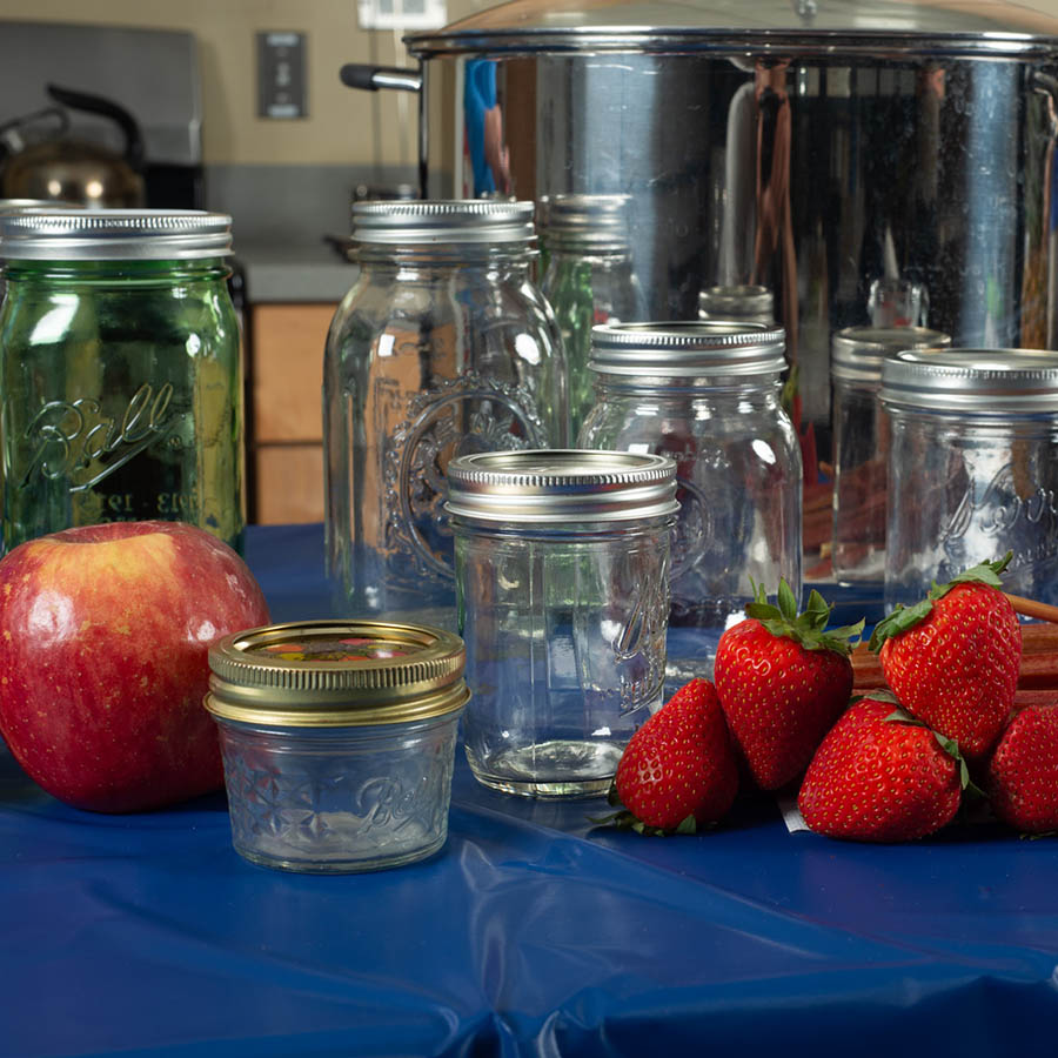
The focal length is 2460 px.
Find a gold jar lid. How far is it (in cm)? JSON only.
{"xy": [337, 674], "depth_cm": 74.4}
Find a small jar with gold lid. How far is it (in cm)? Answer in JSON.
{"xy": [337, 741], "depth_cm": 74.6}
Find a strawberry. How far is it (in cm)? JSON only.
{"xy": [782, 682], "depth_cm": 76.9}
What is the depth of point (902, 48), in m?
1.013
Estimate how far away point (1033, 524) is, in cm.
94.7
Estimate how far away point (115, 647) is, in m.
0.792
